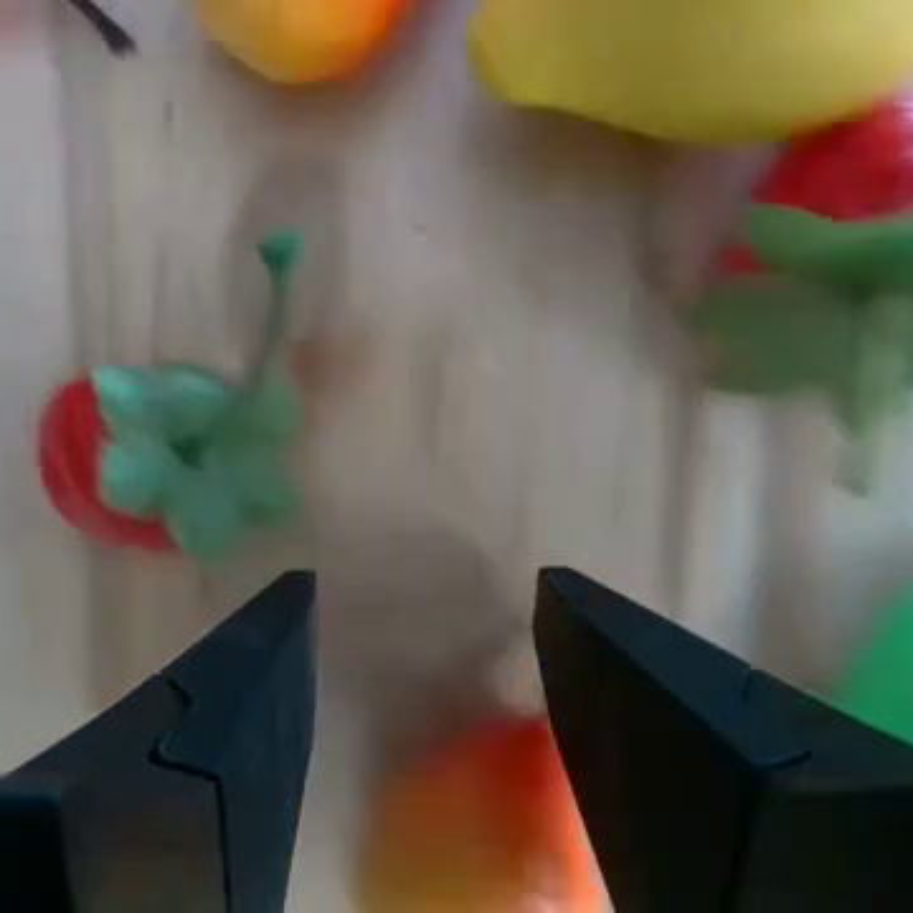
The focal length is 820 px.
(1) After a horizontal flip of this frame, like a selfie preview, where would the yellow lemon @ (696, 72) appear: right or left?
a) right
b) left
Solution: b)
(2) Someone meant to say 'the right one' of the strawberry @ (888, 267) and the yellow lemon, as the camera sees them, but said 'the left one' by mistake. Which did they intend, the yellow lemon or the strawberry @ (888, 267)?
a) the yellow lemon
b) the strawberry
Solution: b)
